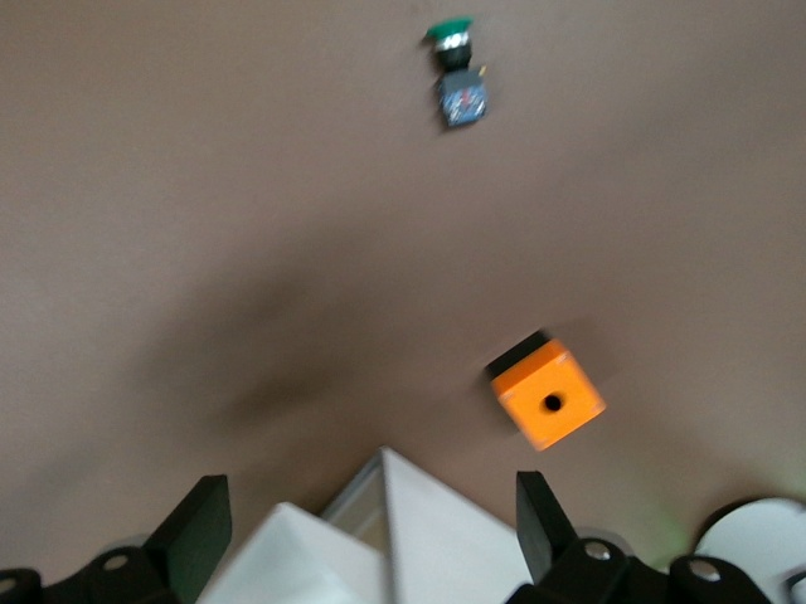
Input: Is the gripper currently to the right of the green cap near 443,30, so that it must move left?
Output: No
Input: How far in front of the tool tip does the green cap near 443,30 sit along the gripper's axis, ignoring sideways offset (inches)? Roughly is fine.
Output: Around 10 in
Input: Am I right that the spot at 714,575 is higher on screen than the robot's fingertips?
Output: No
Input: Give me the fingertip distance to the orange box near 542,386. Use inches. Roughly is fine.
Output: Around 13 in
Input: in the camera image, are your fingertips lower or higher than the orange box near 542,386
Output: Lower
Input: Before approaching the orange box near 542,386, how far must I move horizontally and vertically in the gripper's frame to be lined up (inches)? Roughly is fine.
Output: 6 in right; 2 in down
